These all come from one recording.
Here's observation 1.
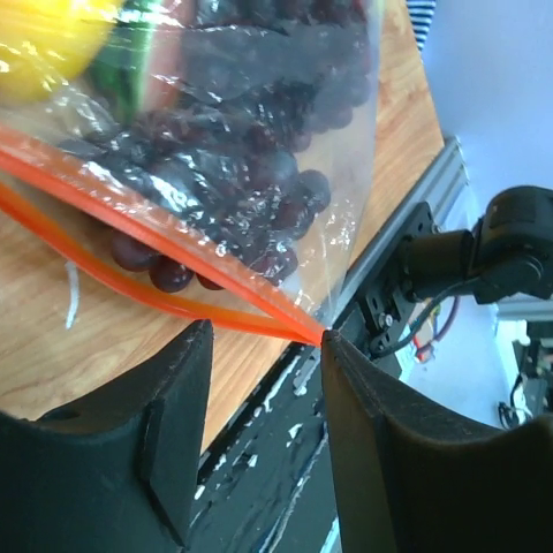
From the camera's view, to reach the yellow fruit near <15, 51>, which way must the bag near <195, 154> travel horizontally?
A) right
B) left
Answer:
B) left
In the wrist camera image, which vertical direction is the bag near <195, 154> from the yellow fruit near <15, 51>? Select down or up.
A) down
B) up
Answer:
A) down
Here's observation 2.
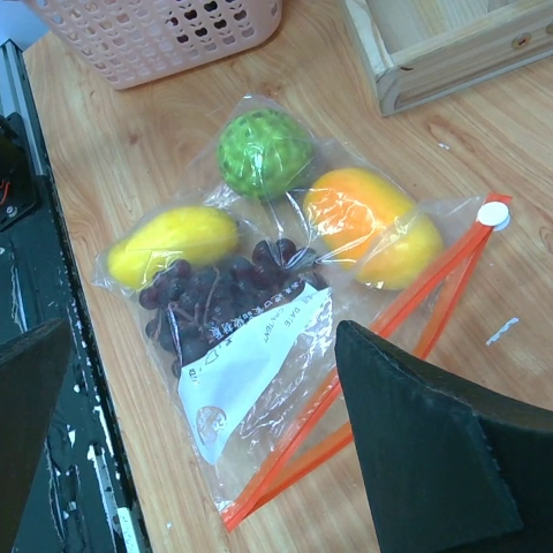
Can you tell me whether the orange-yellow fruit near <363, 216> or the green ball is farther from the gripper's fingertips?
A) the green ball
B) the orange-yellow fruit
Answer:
A) the green ball
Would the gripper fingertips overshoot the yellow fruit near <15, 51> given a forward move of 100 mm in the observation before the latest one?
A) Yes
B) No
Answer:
A) Yes
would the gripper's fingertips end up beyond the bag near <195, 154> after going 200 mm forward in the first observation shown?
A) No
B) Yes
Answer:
B) Yes
